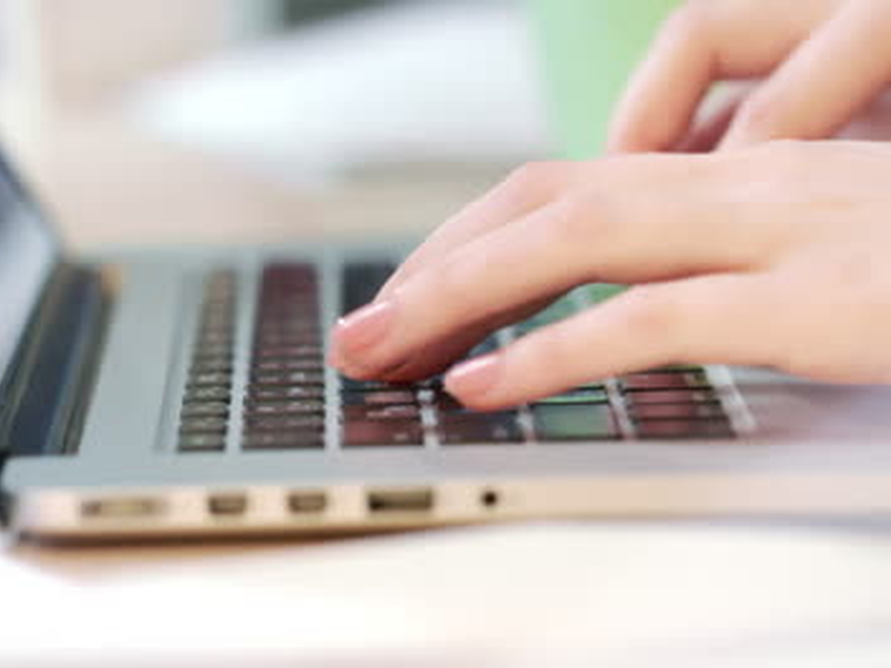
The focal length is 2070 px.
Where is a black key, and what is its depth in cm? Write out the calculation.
Location: (682, 428)
Endpoints: (636, 428), (732, 431)
Size in pixels = √((732 − 636)² + (431 − 428)²) = 96 px
Actual size ≈ 1.9 cm
Distance = focal length × actual size ÷ size in pixels = 2070 × 1.9 ÷ 96 = 41.0 cm
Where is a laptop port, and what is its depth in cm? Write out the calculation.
Location: (122, 507)
Endpoints: (82, 509), (165, 507)
Size in pixels = √((165 − 82)² + (509 − 507)²) = 83 px
Actual size ≈ 1.6 cm
Distance = focal length × actual size ÷ size in pixels = 2070 × 1.6 ÷ 83 = 39.9 cm
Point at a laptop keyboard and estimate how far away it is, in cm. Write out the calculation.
Location: (401, 406)
Endpoints: (193, 360), (730, 426)
Size in pixels = √((730 − 193)² + (426 − 360)²) = 541 px
Actual size ≈ 11.3 cm
Distance = focal length × actual size ÷ size in pixels = 2070 × 11.3 ÷ 541 = 43.2 cm
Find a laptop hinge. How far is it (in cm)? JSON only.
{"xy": [51, 370], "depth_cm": 46.5}
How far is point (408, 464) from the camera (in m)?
0.40
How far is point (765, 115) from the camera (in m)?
0.51
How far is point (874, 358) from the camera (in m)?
0.42
